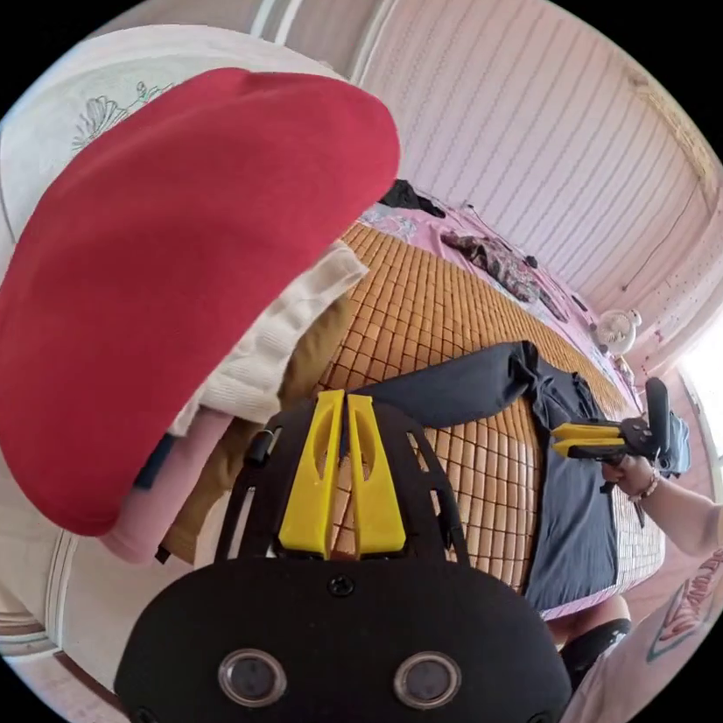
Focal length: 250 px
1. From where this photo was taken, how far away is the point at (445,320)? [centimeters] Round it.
about 50 centimeters
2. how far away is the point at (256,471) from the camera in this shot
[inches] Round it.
about 3 inches
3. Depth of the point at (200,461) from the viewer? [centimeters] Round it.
about 14 centimeters
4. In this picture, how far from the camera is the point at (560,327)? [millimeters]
about 835 millimeters
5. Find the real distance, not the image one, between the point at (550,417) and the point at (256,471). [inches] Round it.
about 22 inches
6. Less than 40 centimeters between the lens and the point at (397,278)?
no
